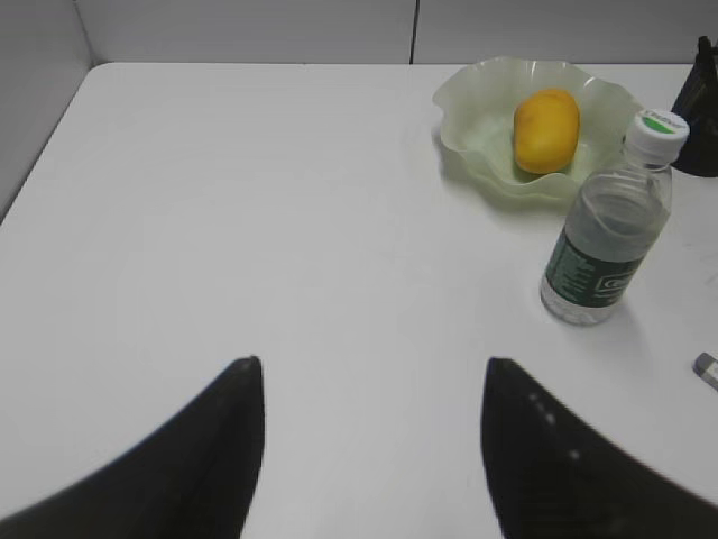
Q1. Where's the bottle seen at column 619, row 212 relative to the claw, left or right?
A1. right

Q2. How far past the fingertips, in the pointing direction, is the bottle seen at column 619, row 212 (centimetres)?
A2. 23.7 cm

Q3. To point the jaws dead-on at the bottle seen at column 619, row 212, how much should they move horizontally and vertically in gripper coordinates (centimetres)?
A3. right by 16.2 cm, down by 3.2 cm

